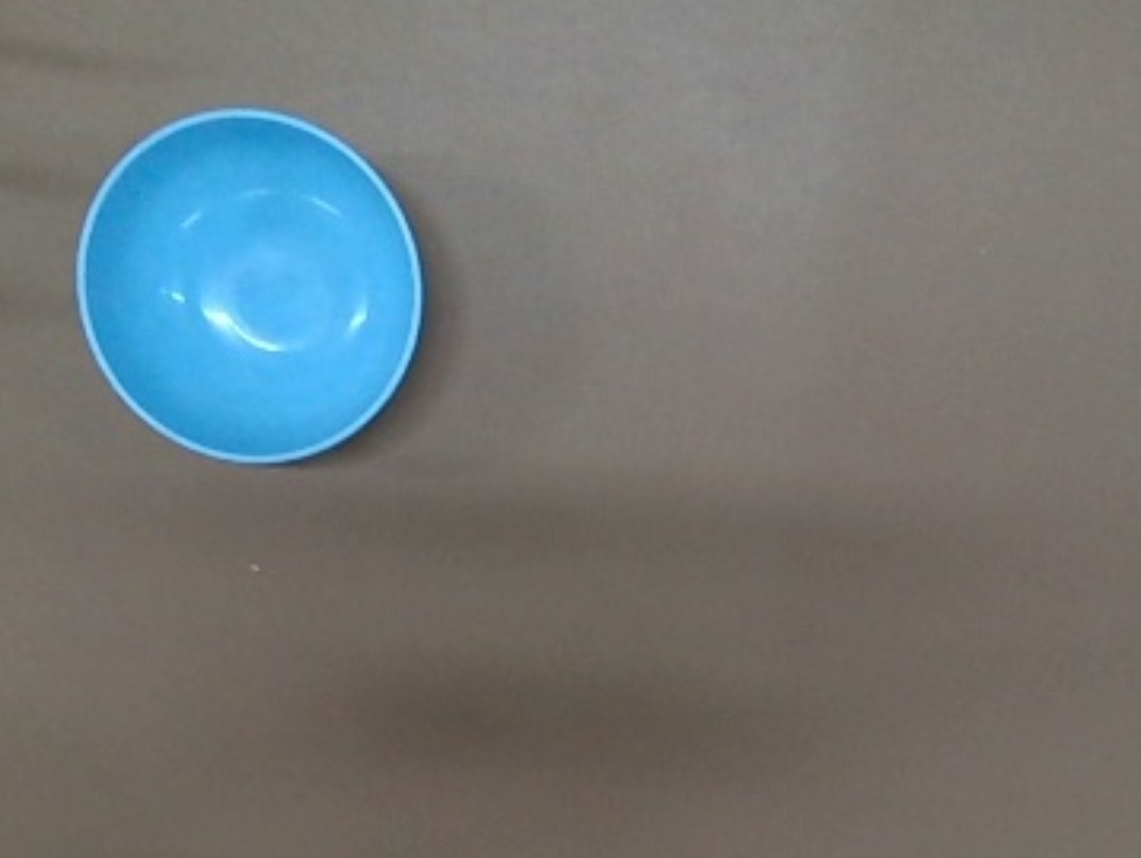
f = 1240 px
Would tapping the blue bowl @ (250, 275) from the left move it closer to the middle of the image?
yes
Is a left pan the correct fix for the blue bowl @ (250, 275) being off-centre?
yes
